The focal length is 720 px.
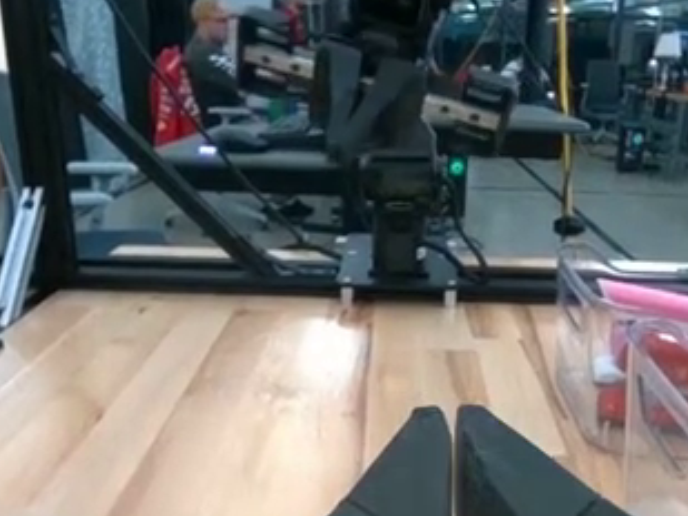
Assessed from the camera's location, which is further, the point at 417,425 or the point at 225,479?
the point at 225,479

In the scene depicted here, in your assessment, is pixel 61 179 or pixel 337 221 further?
pixel 337 221

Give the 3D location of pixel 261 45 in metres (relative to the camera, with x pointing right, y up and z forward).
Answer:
(-0.052, 0.136, 0.482)

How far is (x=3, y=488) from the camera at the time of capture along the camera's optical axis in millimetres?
427

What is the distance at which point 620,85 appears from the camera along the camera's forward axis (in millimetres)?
5191

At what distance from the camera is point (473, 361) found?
0.605 metres

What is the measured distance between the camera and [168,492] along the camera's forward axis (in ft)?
1.379

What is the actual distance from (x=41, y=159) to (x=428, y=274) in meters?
0.410

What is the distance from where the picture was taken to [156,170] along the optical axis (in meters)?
0.740

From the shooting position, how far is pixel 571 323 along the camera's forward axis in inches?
20.13

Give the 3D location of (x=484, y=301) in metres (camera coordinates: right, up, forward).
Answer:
(0.150, -0.047, 0.761)

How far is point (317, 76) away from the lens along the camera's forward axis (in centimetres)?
46.7

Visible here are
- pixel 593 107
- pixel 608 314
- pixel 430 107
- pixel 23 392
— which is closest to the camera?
pixel 608 314

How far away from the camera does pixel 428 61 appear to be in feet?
1.564

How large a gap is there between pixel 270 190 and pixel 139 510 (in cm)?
94.1

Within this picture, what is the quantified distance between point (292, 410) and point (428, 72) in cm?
25.1

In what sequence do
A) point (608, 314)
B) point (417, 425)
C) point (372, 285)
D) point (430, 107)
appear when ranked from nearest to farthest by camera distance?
point (417, 425), point (608, 314), point (430, 107), point (372, 285)

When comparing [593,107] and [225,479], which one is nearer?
[225,479]

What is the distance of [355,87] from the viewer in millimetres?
448

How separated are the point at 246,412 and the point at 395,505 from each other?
46.0 cm

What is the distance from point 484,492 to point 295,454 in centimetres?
39.7

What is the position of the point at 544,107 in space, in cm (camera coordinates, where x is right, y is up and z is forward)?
(41.9, 31.0, 150.5)

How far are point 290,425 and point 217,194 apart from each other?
86.4 cm
